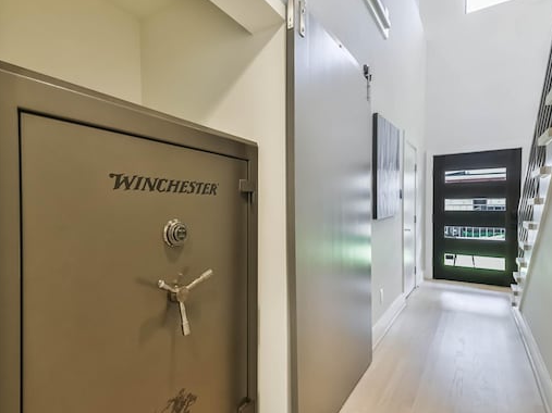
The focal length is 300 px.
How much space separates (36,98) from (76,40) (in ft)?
4.42

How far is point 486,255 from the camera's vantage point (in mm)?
4840

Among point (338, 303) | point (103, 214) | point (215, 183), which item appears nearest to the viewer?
point (103, 214)

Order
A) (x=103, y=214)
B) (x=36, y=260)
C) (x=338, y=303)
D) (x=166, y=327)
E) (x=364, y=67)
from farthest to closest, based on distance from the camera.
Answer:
(x=364, y=67) > (x=338, y=303) > (x=166, y=327) > (x=103, y=214) > (x=36, y=260)

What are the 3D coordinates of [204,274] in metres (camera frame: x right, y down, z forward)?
(-0.27, 0.26, 1.11)

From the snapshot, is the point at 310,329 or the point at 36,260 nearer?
the point at 36,260

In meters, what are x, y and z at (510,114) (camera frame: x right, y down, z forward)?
(3.47, -1.37, 4.81)

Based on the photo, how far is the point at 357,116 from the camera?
2.07 metres

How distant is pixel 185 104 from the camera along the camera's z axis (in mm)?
1712

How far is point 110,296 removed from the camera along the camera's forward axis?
0.84m

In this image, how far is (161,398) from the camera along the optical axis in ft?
3.27

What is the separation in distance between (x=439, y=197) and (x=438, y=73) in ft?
6.94

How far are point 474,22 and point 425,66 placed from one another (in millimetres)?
895

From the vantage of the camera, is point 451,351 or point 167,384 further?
point 451,351

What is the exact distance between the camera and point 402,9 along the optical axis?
3679mm

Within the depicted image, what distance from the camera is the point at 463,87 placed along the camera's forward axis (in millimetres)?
5176

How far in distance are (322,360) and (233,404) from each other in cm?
52

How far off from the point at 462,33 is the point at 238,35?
534 centimetres

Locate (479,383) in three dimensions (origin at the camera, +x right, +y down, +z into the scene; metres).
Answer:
(1.36, 1.19, 2.12)

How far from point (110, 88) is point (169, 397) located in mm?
1752

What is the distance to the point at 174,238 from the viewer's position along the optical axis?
1.02 m

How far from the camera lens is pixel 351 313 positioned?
193cm

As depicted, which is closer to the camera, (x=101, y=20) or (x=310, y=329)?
(x=310, y=329)
